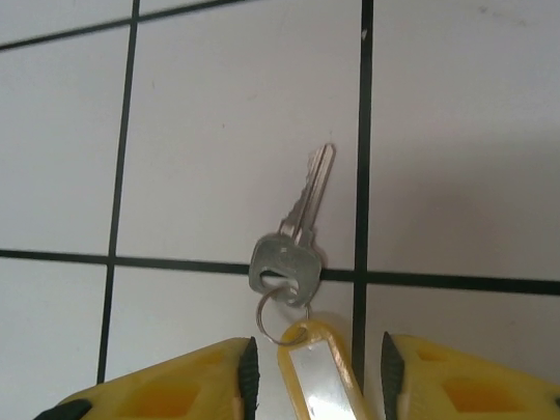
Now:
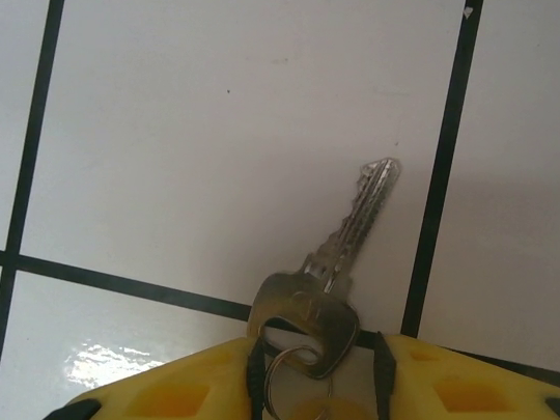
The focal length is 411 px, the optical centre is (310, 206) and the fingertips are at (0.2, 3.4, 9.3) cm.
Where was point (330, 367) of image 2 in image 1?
[306, 299]
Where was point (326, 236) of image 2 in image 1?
[292, 205]
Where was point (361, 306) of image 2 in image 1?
[323, 248]
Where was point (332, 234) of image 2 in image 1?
[296, 202]
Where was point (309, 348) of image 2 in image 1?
[290, 287]
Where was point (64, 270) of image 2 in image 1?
[142, 261]
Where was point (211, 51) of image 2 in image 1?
[211, 102]
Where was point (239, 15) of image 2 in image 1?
[224, 75]
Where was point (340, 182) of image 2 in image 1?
[297, 166]
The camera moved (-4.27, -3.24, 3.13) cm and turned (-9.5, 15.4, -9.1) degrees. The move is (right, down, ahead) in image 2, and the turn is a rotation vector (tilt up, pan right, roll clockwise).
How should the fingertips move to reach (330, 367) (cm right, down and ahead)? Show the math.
Same point in image 1: (306, 299)
Lens distortion: small
With the camera's turn undone = (306, 299) rotated by (9.5, -15.4, 9.1) degrees = (184, 221)
Shift in x = 184 - 330 = -146 px
Pixels from centre = 184 - 310 = -126 px
Depth = (focal length * move right - pixels from centre * move ahead) / shift = (411 * (-4.27) - (-126) * 3.13) / (-146) = (-1754.97 - (-394.38)) / (-146) = -1360.59 / (-146) = 9.3 cm
Right of the camera = (x - centre x) * depth / focal length = (330 - 310) * 9.3 / 411 = 0.5 cm
Down from the camera = (y - centre y) * depth / focal length = (367 - 206) * 9.3 / 411 = 3.6 cm
From the fingertips = (right, down, depth) - fingertips = (0.5, 3.6, 9.3) - (0.2, 3.4, 9.3) = (0.3, 0.2, 0.0) cm
Would closing now pinch that exact spot? yes
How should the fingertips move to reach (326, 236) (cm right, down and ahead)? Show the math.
Same point in image 1: (292, 205)
Lens distortion: small
With the camera's turn undone = (292, 205) rotated by (9.5, -15.4, 9.1) degrees = (182, 122)
Shift in x = 182 - 326 = -144 px
Pixels from centre = 182 - 310 = -128 px
Depth = (focal length * move right - pixels from centre * move ahead) / shift = (411 * (-4.27) - (-128) * 3.13) / (-144) = (-1754.97 - (-400.64)) / (-144) = -1354.33 / (-144) = 9.4 cm
Right of the camera = (x - centre x) * depth / focal length = (326 - 310) * 9.4 / 411 = 0.4 cm
Down from the camera = (y - centre y) * depth / focal length = (236 - 206) * 9.4 / 411 = 0.7 cm
From the fingertips = (right, down, depth) - fingertips = (0.4, 0.7, 9.4) - (0.2, 3.4, 9.3) = (0.2, -2.7, 0.1) cm
Would closing now pinch that exact spot? no
